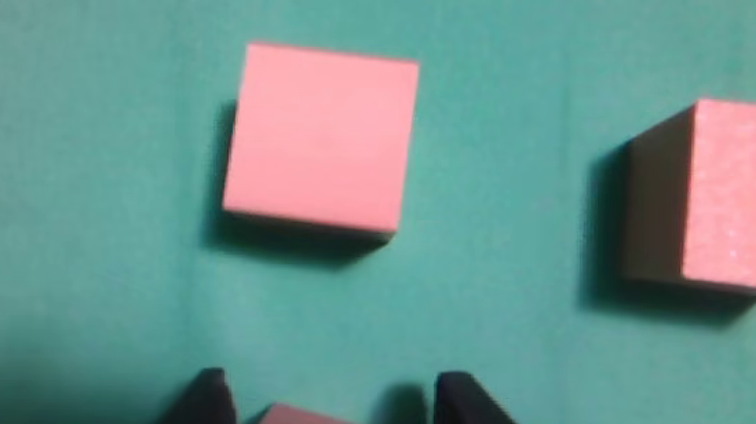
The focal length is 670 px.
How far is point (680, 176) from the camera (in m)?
0.12
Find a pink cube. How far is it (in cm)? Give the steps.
Pixel: (320, 149)
Opposite edges: (235, 127), (407, 150)
Size in pixels = √((407 − 235)² + (150 − 127)²) = 174 px
Actual size ≈ 3.1 cm
Distance = focal length × actual size ÷ size in pixels = 670 × 3.1 ÷ 174 = 11.9 cm
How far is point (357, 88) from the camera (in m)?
0.12
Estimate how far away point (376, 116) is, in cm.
11.7
